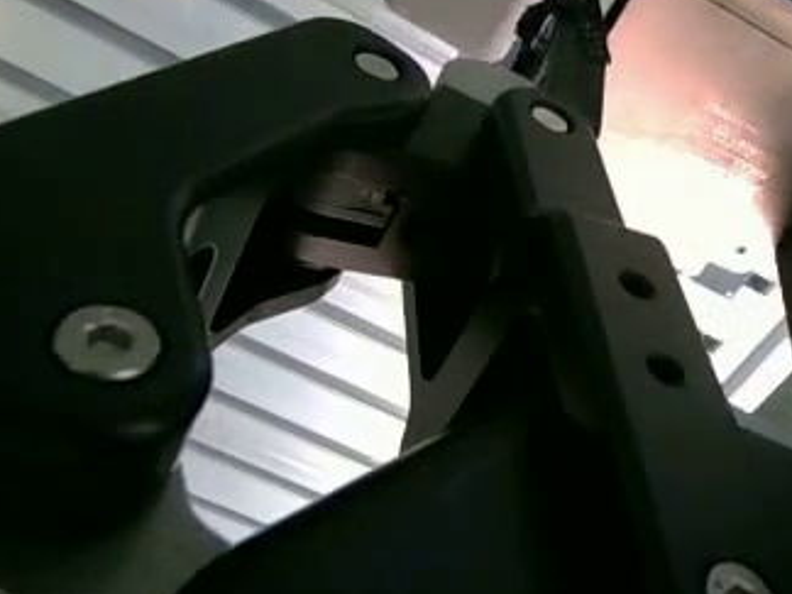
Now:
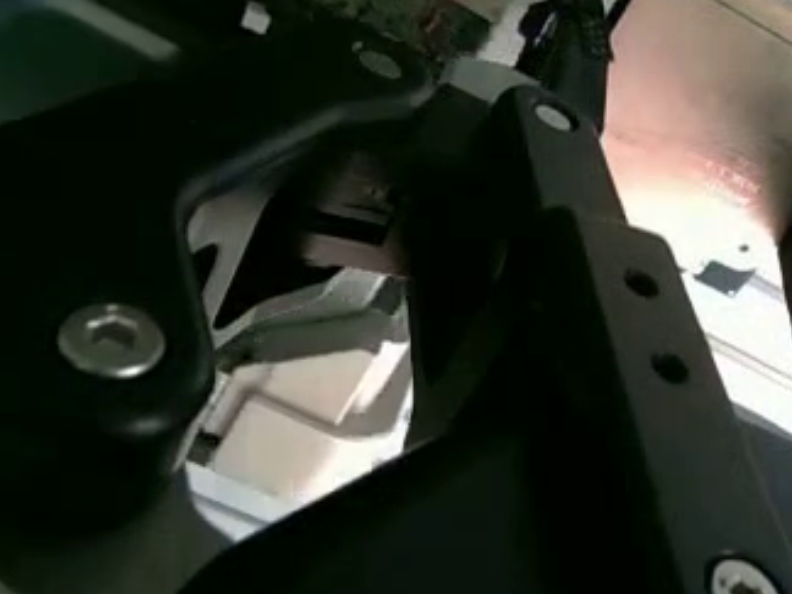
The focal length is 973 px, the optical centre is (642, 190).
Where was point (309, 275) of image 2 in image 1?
on the gripper
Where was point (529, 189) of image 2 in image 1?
on the gripper
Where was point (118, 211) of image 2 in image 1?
on the gripper
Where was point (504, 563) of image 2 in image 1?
on the gripper
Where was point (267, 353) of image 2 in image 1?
out of view
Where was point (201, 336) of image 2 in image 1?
on the gripper
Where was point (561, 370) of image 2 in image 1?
on the gripper
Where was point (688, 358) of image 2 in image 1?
on the gripper
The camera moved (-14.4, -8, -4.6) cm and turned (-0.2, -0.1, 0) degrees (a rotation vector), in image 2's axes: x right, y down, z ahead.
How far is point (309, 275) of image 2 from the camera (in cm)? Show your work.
Match in image 1: it moves with the camera, so can't triangulate
Depth ≈ 10.6 cm
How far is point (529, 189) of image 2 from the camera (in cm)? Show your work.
Match in image 1: it moves with the camera, so can't triangulate
Depth ≈ 10.1 cm
